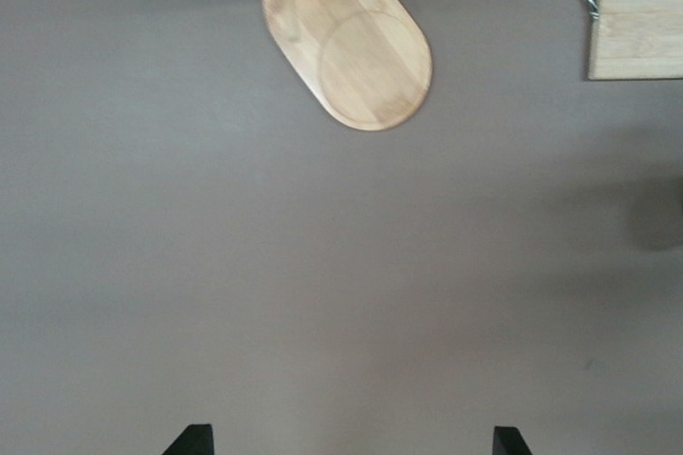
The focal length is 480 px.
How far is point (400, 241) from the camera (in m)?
0.602
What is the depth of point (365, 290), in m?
0.620
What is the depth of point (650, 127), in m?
0.557
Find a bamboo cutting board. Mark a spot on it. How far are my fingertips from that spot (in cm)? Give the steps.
Where the fingertips would meet: at (352, 453), depth ≈ 16.4 cm
Bamboo cutting board: at (350, 39), depth ≈ 53.3 cm
Ahead = object depth - fingertip depth = 53.3 - 16.4 = 36.9 cm
Right of the fingertips ≈ -2.7 cm
Down from the fingertips ≈ -32.7 cm
Straight-line distance = √(ahead² + right² + down²) = √(36.9² + (-2.7)² + (-32.7)²) = 49.4 cm
